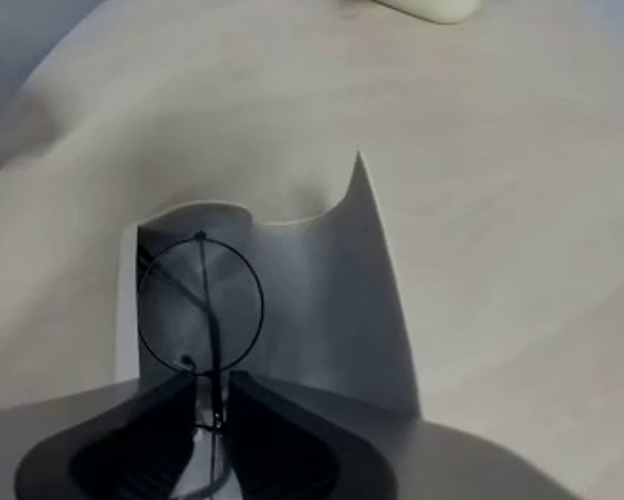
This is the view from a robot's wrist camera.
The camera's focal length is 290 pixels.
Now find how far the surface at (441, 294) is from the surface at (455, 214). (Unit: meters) 0.062 m
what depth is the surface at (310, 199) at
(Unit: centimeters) 21.1 cm
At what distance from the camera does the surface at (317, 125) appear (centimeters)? 23.9 cm
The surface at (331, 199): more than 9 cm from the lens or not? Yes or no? yes
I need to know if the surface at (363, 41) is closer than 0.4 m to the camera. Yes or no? yes
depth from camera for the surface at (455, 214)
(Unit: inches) 8.4 in
